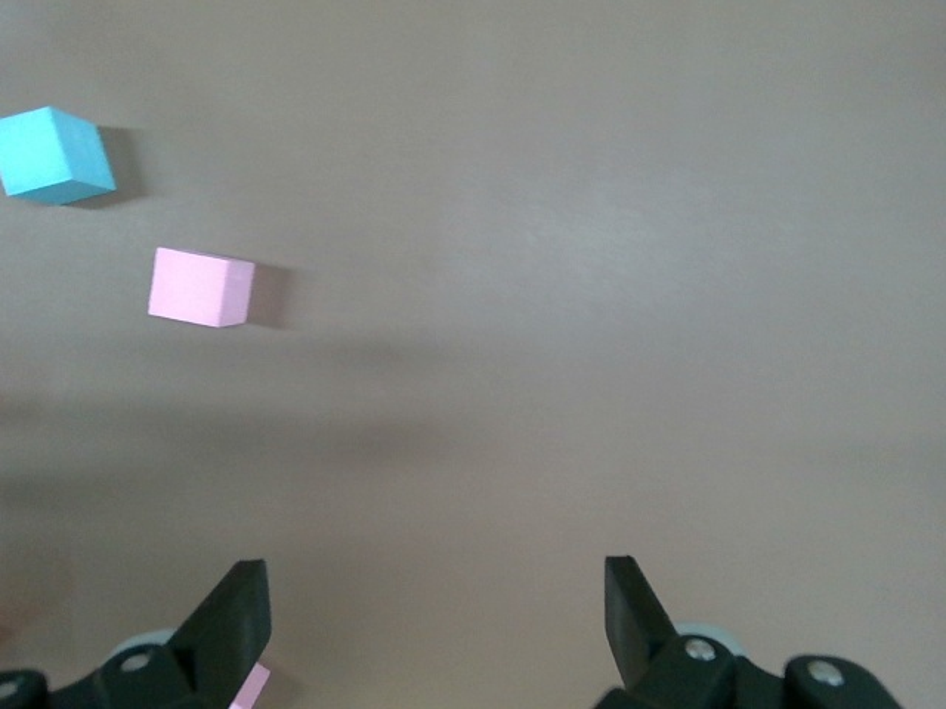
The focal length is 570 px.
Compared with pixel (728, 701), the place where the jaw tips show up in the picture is higher.
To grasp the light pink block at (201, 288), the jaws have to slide left.
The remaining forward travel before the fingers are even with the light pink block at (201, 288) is 336 millimeters.
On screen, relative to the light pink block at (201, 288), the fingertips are lower.
